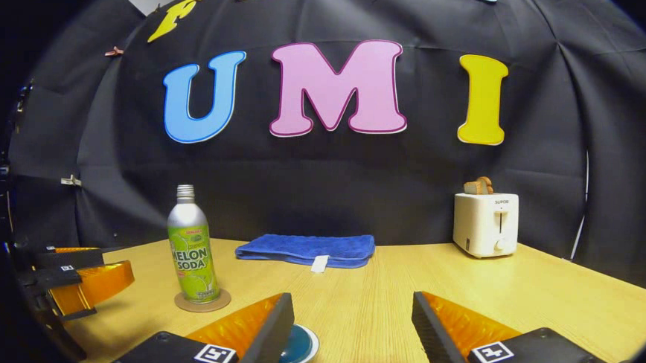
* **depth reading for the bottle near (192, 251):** 299 mm
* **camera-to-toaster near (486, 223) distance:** 456 mm
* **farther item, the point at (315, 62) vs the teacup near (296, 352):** The point at (315, 62)
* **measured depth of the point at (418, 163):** 650 mm
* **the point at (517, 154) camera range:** 556 mm
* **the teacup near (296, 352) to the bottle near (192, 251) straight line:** 229 mm
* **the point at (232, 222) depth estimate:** 762 mm
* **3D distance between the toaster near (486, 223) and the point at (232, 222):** 759 mm
